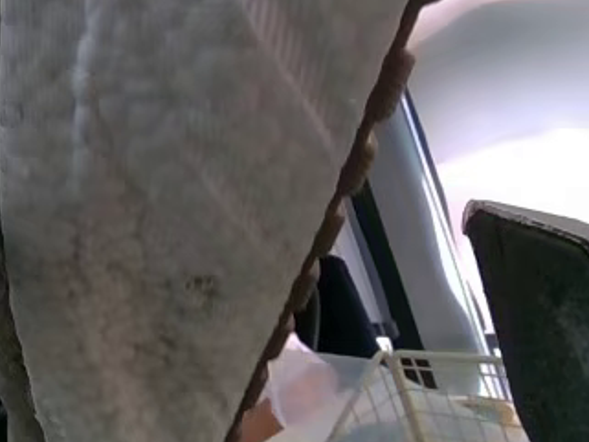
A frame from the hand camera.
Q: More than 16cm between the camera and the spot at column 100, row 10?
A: No
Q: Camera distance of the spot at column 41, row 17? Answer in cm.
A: The camera is 7.5cm from the spot at column 41, row 17.
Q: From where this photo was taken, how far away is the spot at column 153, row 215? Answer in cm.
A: That's 8.8cm.
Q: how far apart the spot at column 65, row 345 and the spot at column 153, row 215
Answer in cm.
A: Around 2.3cm.
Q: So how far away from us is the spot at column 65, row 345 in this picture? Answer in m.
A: Around 0.093m.
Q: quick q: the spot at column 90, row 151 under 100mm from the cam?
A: Yes
